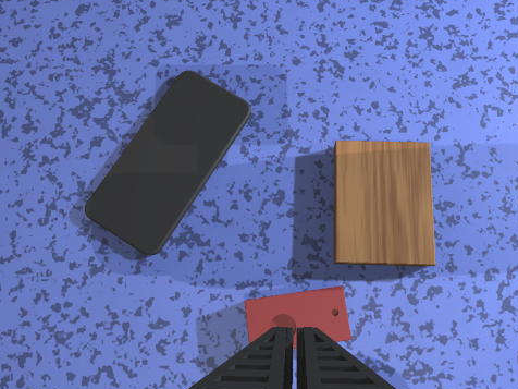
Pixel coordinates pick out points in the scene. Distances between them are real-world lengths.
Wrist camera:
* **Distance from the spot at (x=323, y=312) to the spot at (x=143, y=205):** 17 centimetres
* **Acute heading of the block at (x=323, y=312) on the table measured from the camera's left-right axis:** 7°
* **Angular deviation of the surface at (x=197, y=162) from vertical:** 90°
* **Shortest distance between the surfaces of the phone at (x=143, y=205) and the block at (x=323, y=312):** 8 centimetres
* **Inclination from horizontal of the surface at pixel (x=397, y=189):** 0°
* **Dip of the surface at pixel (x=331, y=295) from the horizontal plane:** 0°
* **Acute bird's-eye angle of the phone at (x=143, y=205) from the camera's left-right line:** 58°
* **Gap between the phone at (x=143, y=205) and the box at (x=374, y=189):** 8 centimetres
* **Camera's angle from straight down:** 13°
